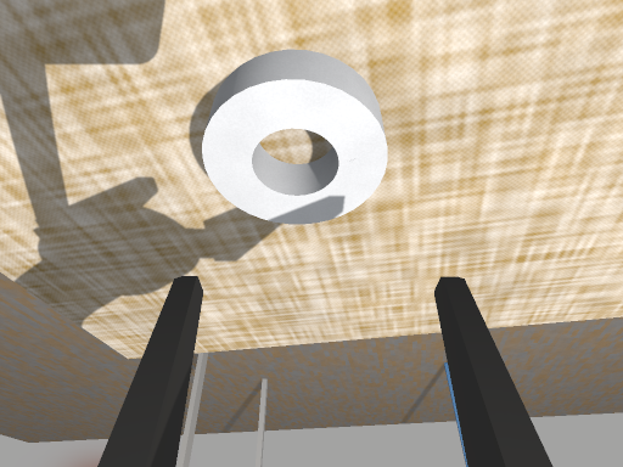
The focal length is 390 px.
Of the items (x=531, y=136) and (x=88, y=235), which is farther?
(x=88, y=235)

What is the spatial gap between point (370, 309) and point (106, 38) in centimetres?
21.2

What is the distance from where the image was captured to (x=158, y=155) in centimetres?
16.5

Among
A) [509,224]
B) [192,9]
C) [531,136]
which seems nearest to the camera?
[192,9]

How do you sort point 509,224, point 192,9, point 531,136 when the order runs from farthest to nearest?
1. point 509,224
2. point 531,136
3. point 192,9

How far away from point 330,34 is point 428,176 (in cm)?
7.7

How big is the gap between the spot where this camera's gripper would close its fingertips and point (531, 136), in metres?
0.112

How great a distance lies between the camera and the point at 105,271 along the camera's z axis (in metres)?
0.234

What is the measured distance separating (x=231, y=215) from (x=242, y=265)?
44 mm

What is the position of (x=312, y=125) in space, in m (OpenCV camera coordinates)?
(0.000, -0.036, 0.131)

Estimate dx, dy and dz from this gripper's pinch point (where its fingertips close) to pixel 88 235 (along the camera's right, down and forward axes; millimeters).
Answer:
(-120, -13, 98)

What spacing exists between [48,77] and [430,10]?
13.1cm

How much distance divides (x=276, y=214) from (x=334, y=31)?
0.073 metres

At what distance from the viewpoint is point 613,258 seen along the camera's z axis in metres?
0.223

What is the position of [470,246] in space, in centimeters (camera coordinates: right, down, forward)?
(8.7, 0.7, 21.4)

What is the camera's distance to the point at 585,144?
16.1 cm

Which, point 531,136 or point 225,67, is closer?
point 225,67

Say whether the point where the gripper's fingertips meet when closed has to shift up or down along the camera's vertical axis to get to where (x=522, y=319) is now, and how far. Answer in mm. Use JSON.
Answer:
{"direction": "down", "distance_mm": 47}

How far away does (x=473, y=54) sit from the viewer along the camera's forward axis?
132mm

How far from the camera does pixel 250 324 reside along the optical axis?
0.287 meters

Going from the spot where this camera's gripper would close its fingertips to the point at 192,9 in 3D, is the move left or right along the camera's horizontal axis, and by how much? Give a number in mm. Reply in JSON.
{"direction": "left", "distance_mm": 39}

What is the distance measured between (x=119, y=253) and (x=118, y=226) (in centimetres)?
2.5

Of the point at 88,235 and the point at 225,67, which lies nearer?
the point at 225,67

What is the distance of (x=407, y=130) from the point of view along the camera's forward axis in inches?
6.13

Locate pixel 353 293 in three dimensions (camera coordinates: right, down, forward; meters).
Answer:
(0.027, 0.039, 0.253)

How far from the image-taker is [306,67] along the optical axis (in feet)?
0.405

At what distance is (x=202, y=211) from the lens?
19.2cm
